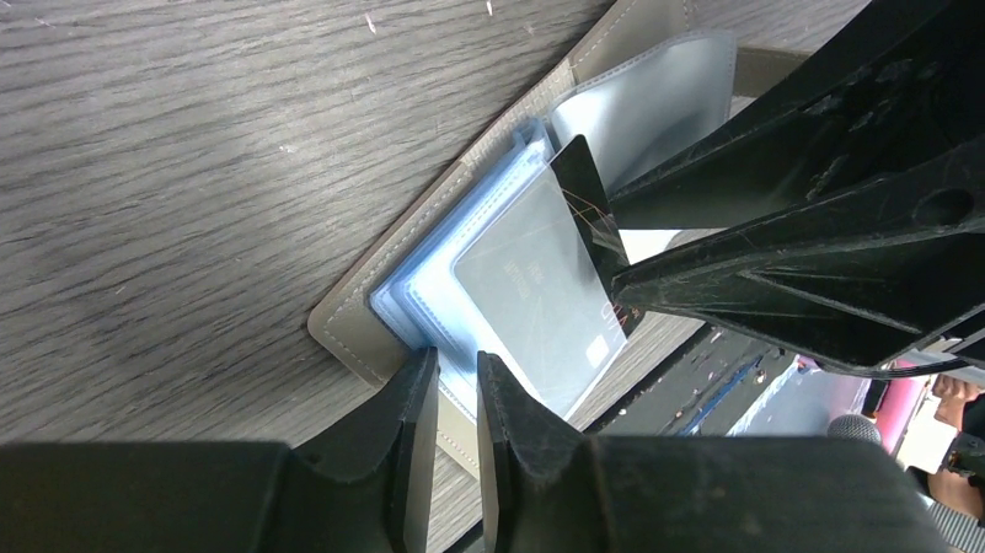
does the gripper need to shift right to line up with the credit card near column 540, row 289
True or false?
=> true
